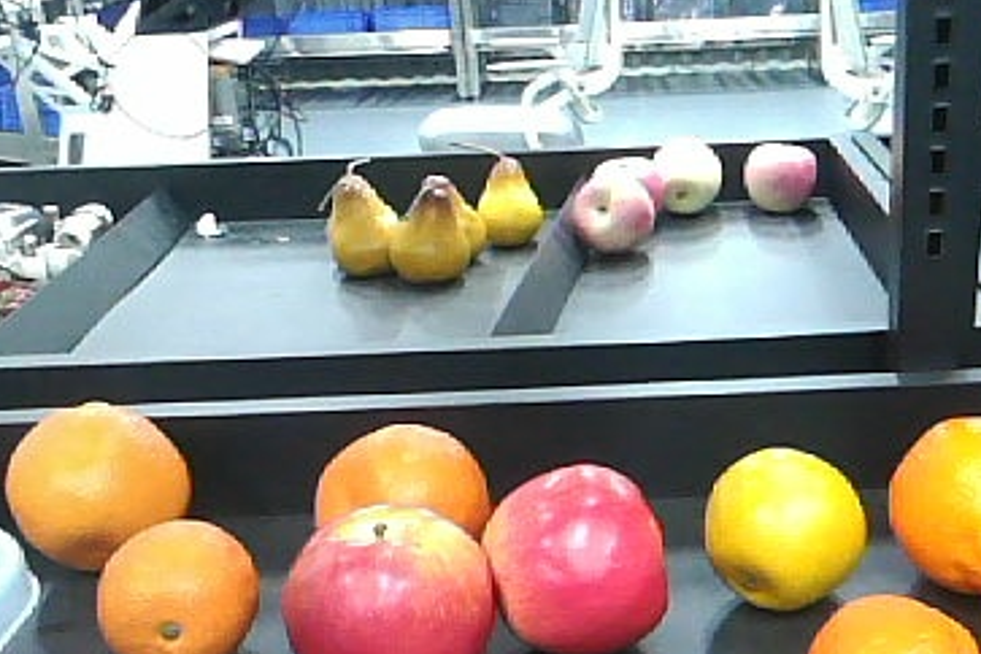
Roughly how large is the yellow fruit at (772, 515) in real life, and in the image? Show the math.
Actual size ≈ 8.2 cm
Edge pixels: (726, 470), (839, 582)
Size in the image = √((839 - 726)² + (582 - 470)²) = 159 px
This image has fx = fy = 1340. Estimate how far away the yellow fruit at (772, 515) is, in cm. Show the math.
Distance from the camera = focal length × actual size / size in the image = 1340 × 8.2 / 159 = 69.1 cm
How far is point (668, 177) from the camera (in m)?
1.430
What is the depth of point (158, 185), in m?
1.488
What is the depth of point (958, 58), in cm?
76.7
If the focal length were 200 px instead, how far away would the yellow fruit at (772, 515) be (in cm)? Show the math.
Distance from the camera = focal length × actual size / size in the image = 200 × 8.2 / 159 = 10.3 cm
